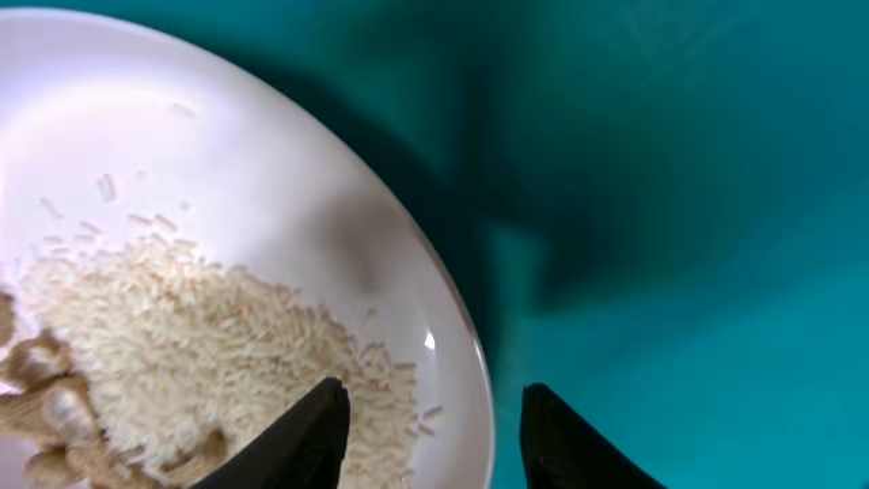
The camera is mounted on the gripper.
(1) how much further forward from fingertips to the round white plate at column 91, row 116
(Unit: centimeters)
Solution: 5.1
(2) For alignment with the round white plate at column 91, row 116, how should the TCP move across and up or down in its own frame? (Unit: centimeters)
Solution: 9.2 to the left / 5.2 up
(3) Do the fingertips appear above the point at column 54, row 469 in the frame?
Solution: yes
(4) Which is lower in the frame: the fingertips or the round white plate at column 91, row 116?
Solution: the fingertips
